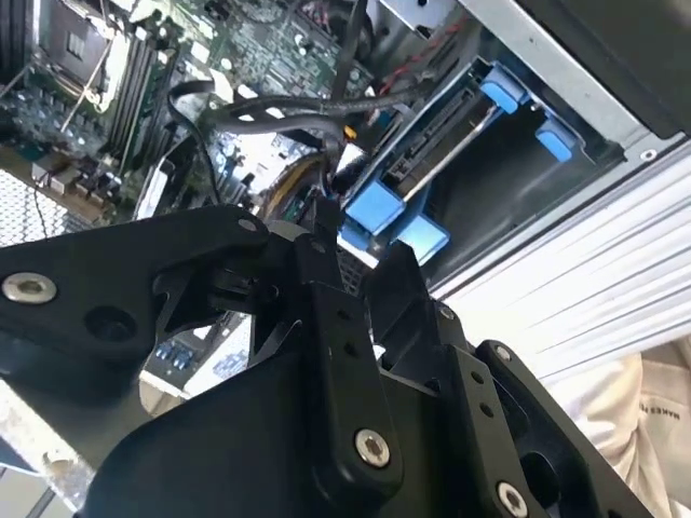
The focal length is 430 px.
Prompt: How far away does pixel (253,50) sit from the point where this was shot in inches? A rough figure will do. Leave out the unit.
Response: 13

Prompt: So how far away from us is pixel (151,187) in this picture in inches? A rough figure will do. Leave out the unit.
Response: 14

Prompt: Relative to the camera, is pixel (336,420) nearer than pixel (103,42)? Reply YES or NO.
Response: YES

